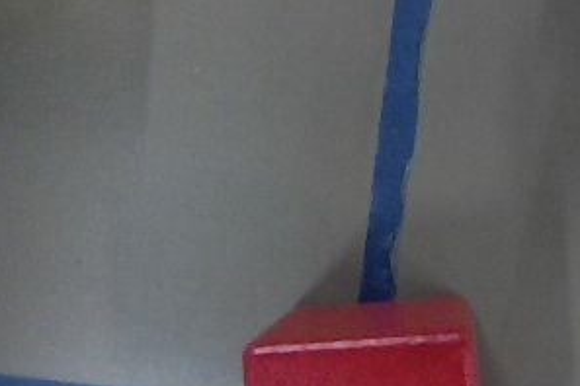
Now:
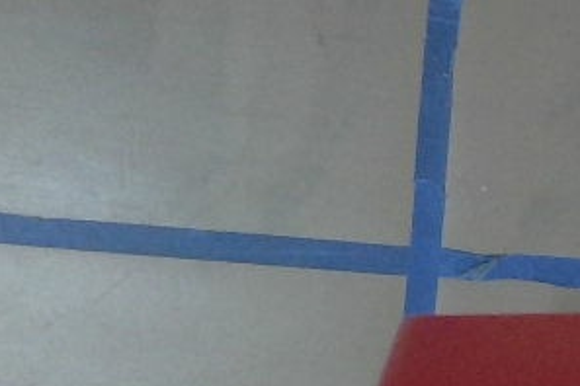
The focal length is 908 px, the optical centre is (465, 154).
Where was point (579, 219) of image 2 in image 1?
out of view
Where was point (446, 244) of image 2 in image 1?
out of view
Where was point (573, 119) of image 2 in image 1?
out of view
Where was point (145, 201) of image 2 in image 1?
out of view
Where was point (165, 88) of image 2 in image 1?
out of view
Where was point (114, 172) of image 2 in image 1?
out of view
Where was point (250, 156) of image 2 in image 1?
out of view
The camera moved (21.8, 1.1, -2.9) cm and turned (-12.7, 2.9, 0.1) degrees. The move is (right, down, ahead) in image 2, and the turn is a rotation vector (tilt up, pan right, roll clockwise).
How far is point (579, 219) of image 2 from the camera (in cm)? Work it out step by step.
Same point in image 1: out of view, so can't triangulate
Estimated depth ≈ 28.7 cm
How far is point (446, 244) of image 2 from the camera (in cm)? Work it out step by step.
Same point in image 1: out of view, so can't triangulate
Estimated depth ≈ 28.7 cm
